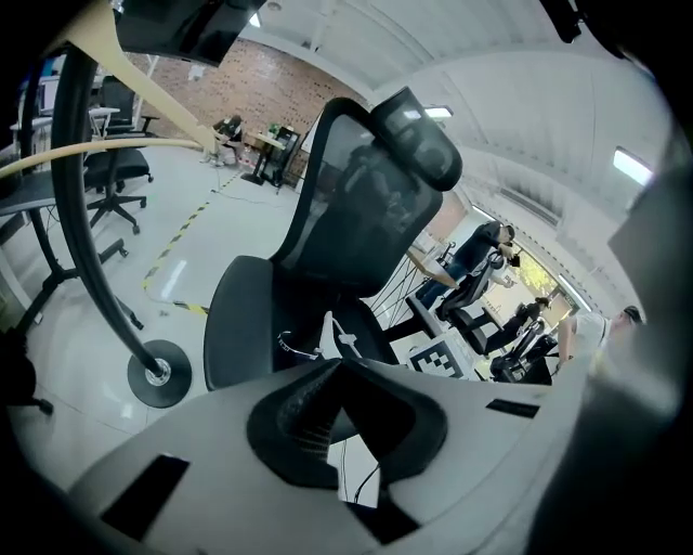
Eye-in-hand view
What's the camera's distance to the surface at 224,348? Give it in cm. That's 15.4 cm.
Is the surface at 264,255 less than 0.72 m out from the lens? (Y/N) N
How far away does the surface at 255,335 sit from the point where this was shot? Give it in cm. Depth: 18.7 cm.
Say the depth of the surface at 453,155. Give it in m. Approximately 0.397 m.
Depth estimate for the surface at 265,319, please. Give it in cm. 21.5 cm.
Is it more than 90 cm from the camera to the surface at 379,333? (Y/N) N
